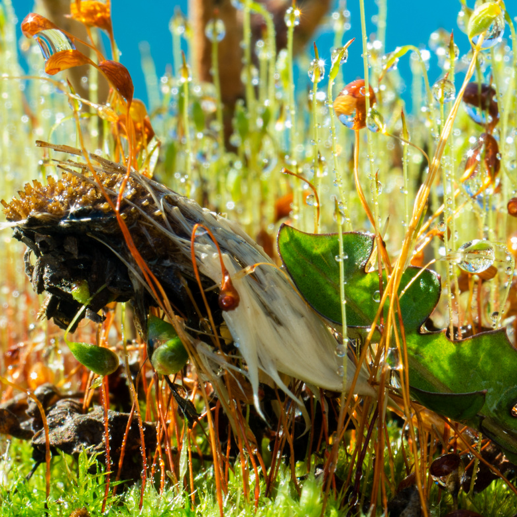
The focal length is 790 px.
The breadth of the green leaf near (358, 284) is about 0.6 cm.
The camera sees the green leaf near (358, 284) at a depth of 5.4 cm.
